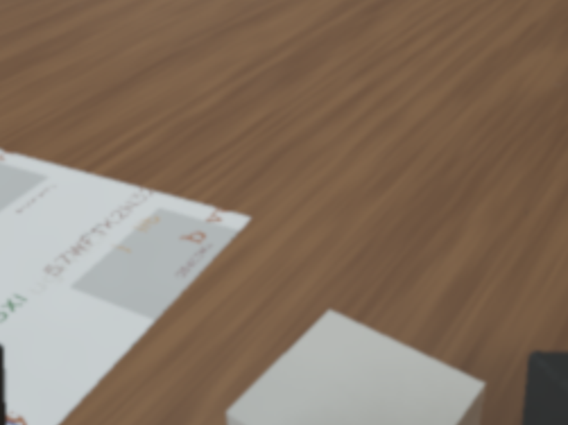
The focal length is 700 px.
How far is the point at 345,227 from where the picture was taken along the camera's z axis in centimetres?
28.2

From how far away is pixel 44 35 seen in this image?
497 millimetres

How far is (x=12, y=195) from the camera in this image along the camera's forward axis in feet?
1.031

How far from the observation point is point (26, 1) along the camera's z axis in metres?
0.574

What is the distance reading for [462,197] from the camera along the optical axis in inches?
11.61

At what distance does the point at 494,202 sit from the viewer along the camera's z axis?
291mm

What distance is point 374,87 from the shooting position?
387 mm

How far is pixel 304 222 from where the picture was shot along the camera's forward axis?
11.26 inches

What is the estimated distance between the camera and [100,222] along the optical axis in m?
0.293
